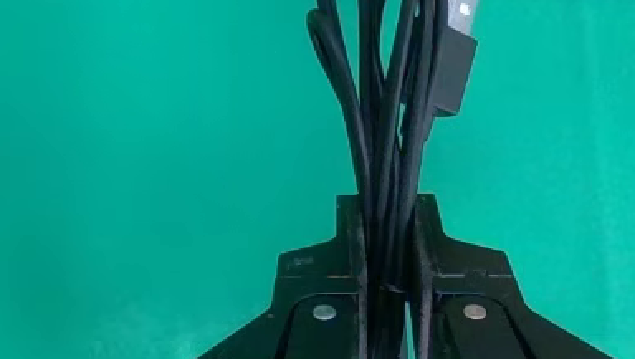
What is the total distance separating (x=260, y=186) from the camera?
26.1 centimetres

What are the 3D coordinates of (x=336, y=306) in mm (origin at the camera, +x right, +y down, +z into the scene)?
(3, 21, 116)

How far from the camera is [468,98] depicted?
0.279 m

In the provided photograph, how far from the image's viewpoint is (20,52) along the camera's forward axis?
0.253 m

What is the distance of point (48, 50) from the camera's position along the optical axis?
0.834 ft

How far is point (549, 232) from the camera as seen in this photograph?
27.9cm

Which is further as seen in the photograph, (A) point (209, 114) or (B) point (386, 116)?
(A) point (209, 114)

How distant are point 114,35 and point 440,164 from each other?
0.127m

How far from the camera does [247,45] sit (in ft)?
0.873

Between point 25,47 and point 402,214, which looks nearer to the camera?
point 402,214

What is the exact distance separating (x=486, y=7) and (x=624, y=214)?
99mm

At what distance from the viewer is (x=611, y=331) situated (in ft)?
0.917

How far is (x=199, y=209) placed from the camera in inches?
10.12

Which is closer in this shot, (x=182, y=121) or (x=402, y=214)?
(x=402, y=214)

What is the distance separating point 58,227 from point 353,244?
0.478ft

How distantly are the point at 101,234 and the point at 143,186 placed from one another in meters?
0.022

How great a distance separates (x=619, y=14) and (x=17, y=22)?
9.06 inches

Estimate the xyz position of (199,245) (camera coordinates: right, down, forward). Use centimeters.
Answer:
(-4.2, 2.4, 25.6)

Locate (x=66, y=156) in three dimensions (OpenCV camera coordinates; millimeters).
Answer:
(-86, -8, 252)

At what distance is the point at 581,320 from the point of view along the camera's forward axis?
27.8 cm

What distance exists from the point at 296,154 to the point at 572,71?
4.61 inches
